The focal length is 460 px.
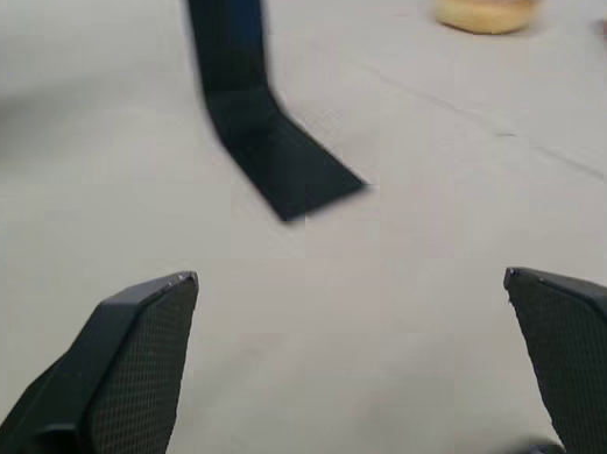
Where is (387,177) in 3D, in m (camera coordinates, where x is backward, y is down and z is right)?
(-0.272, -0.029, 0.049)

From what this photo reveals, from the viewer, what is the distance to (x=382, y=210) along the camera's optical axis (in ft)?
0.821

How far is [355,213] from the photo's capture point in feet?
0.813

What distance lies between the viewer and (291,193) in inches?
10.25

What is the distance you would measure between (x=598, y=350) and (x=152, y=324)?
71 millimetres

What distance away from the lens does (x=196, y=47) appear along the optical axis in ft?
0.977

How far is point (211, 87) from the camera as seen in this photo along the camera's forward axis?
1.049 feet

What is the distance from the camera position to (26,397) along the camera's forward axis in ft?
0.200

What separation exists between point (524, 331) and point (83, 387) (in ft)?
0.276

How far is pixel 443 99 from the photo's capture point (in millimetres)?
344

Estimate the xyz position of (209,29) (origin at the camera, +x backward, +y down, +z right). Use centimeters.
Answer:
(-29.3, -12.5, -6.0)

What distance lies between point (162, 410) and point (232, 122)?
0.258 m

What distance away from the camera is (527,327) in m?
0.094

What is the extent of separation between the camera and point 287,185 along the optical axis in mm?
266

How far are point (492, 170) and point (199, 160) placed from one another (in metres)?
0.178

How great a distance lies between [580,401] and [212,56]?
29.1 cm

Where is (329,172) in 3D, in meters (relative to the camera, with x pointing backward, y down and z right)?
(-0.275, -0.032, 0.015)
